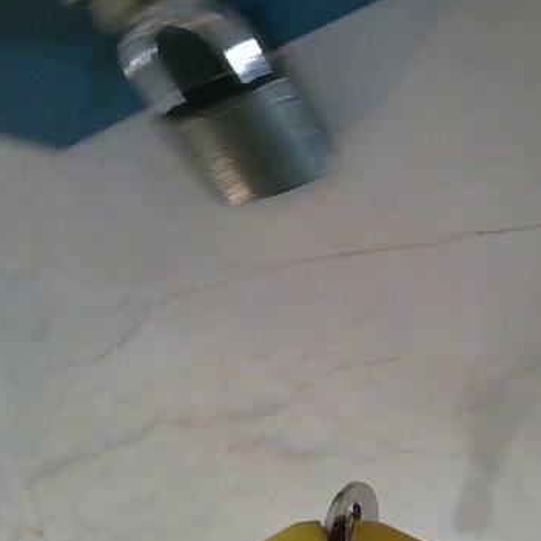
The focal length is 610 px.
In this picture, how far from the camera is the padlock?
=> Approx. 132 millimetres.
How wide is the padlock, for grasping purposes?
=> Approx. 26 millimetres.
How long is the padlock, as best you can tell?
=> Approx. 49 millimetres.
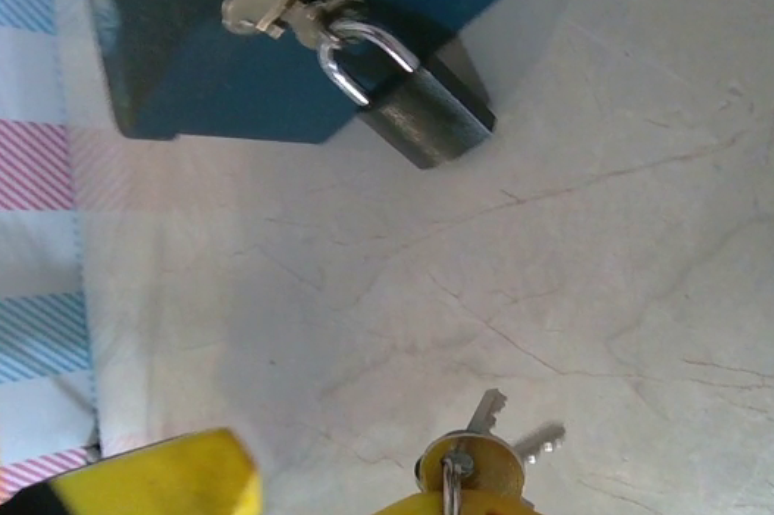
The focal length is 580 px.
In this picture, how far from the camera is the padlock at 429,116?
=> Approx. 160 millimetres.
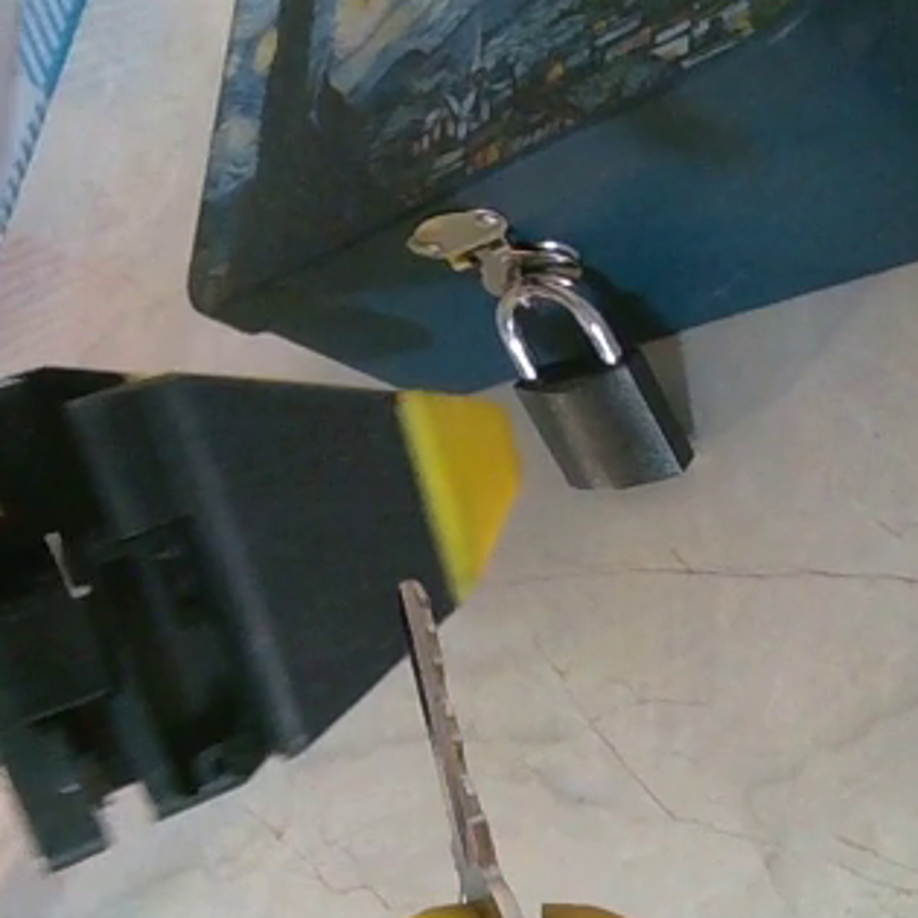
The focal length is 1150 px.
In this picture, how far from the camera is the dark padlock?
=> Approx. 238 millimetres.
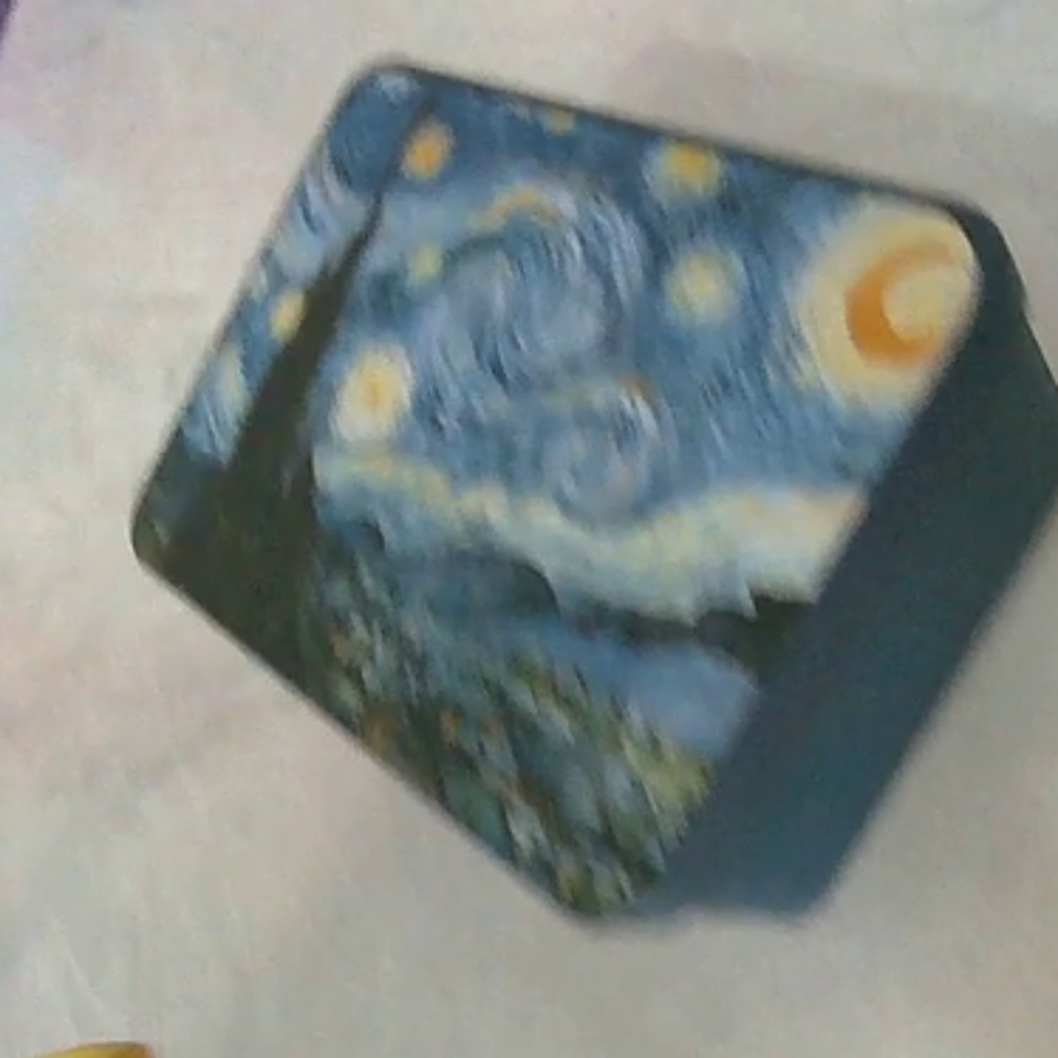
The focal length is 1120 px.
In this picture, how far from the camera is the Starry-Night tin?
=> Approx. 192 millimetres.
